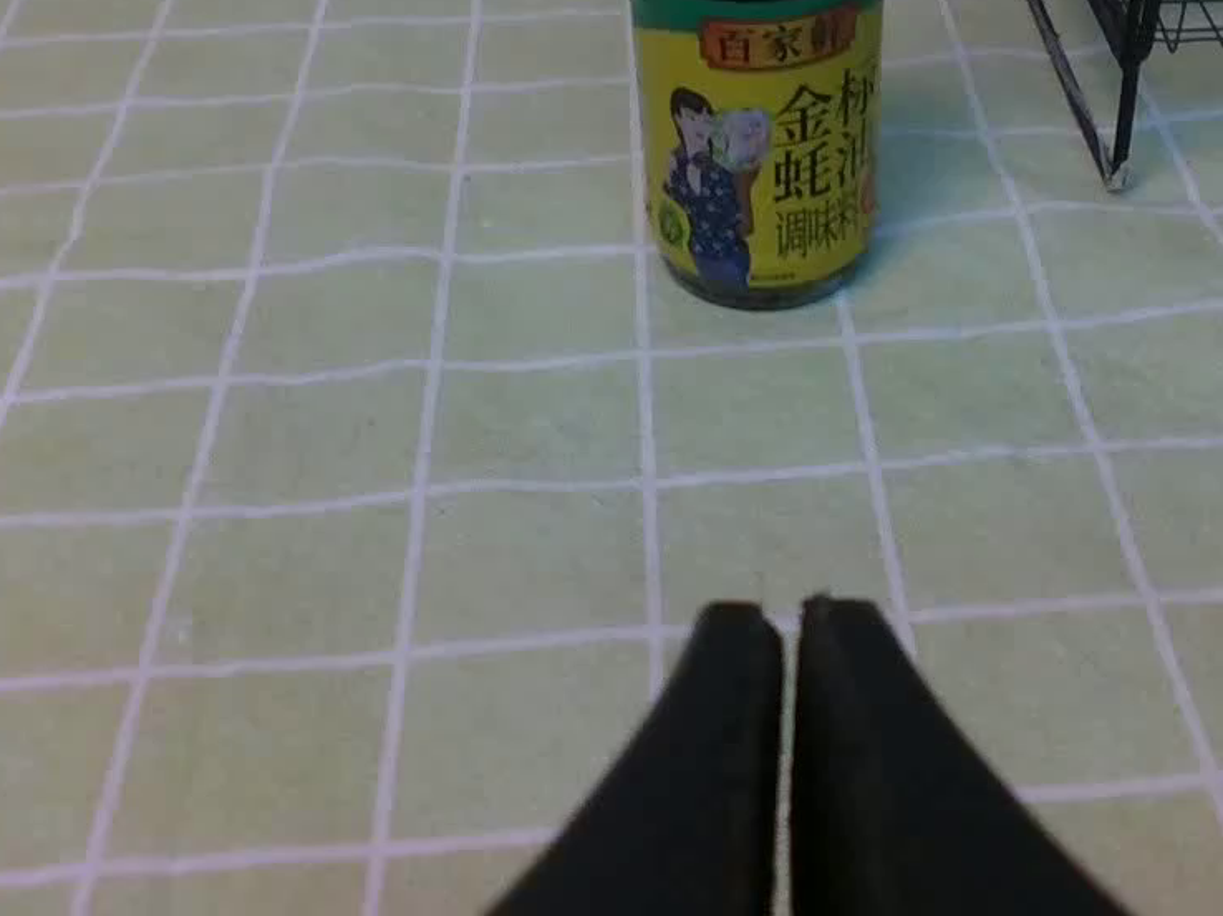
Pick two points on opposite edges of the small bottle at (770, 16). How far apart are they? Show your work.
Actual span: about 5.3 cm
Edges: (633, 16), (880, 16)
Span in the image = 880 - 633 = 247 px
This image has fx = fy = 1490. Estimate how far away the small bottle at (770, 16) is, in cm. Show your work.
Distance from the camera = focal length * actual span / span in the image = 1490 * 5.3 / 247 = 32.0 cm
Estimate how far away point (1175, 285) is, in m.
0.37
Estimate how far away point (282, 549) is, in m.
0.31
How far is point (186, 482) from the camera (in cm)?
32.7
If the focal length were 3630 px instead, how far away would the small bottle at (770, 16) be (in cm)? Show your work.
Distance from the camera = focal length * actual span / span in the image = 3630 * 5.3 / 247 = 77.9 cm
